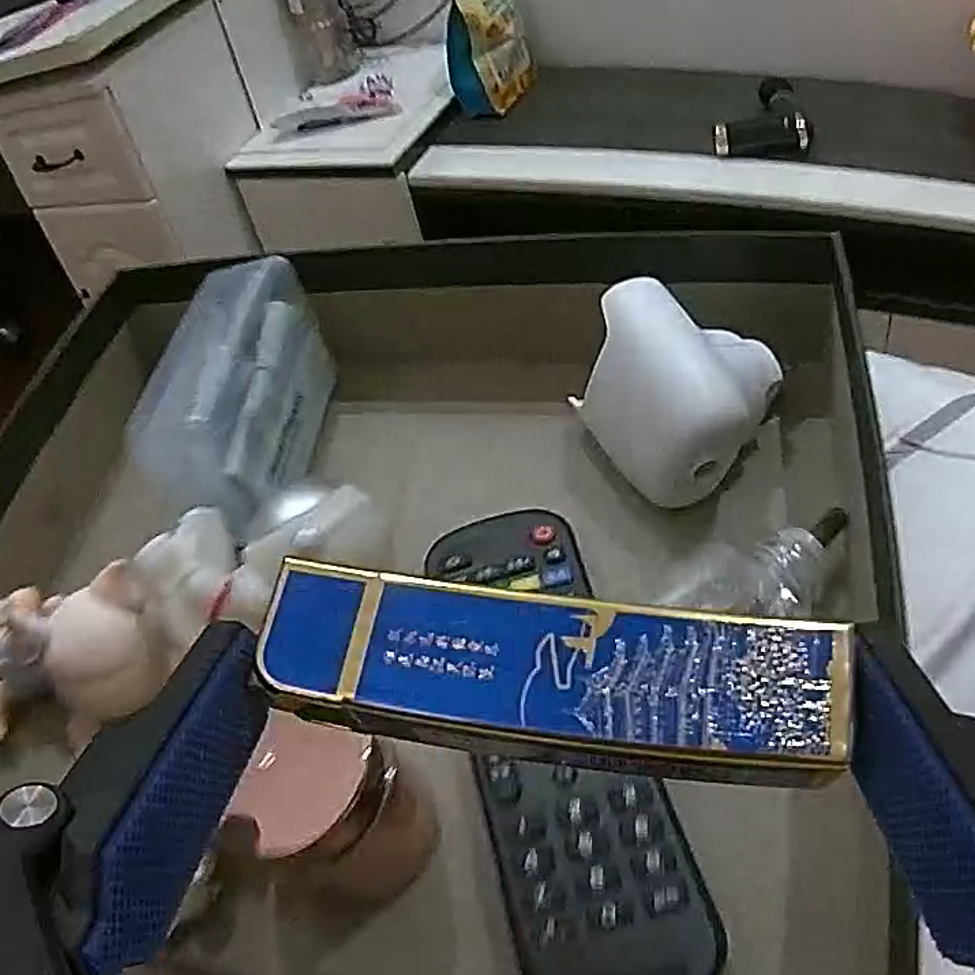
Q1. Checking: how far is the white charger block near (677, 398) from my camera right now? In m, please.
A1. The camera is 0.228 m from the white charger block near (677, 398).

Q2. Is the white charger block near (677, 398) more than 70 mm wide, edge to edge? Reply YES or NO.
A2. NO

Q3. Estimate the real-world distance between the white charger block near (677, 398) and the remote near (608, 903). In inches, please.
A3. ~5.2 in

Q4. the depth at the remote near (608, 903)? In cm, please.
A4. Roughly 15.6 cm from the viewpoint.

